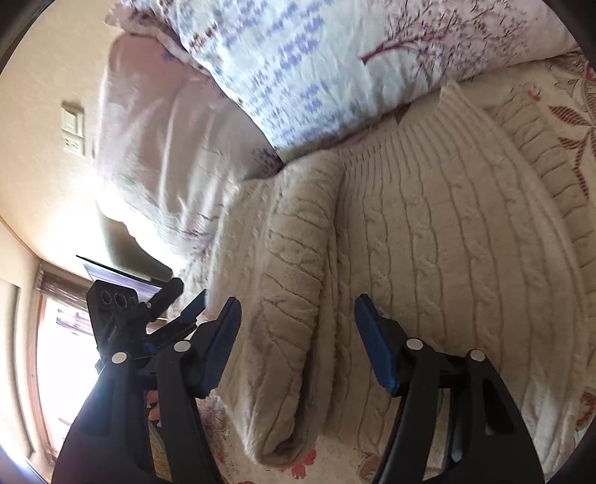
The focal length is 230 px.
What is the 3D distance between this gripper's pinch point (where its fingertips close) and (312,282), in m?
0.016

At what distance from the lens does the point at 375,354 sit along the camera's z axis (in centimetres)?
8.3

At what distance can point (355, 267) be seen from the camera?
0.463ft

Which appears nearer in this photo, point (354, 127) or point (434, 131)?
point (434, 131)

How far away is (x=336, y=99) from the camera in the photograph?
0.516ft

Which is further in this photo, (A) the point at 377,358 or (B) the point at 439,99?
(B) the point at 439,99

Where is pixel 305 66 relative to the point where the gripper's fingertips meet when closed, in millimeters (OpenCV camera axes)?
(5, -174, 11)

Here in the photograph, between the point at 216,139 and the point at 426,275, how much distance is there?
273 millimetres

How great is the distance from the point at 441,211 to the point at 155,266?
1139mm

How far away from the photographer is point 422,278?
104mm

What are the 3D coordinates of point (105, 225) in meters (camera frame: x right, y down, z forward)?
(-0.766, -0.068, 0.677)

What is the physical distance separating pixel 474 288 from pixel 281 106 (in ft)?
0.660

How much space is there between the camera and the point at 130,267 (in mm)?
878

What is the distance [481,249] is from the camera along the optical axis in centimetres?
8.1

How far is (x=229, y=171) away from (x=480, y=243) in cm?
28.4

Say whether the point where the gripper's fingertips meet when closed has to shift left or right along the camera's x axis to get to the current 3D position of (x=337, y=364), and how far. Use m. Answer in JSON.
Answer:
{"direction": "right", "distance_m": 0.023}

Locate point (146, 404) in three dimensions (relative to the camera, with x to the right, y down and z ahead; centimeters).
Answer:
(-5.4, 5.8, 5.2)

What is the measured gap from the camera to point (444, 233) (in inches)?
3.97

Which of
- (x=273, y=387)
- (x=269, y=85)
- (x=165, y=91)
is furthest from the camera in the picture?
(x=165, y=91)

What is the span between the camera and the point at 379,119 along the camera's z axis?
0.174 metres

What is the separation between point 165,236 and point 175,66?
1.019 ft

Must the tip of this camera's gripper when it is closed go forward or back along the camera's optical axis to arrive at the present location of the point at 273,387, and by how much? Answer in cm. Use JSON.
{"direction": "back", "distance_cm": 2.7}

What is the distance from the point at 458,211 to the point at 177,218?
0.386 meters

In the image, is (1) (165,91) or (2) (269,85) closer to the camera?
(2) (269,85)

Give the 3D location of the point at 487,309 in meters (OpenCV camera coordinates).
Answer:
(0.083, 0.030, 0.071)

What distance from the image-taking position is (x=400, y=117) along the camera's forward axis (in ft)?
0.544

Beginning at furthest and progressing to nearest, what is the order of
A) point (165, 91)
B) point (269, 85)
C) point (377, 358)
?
1. point (165, 91)
2. point (269, 85)
3. point (377, 358)
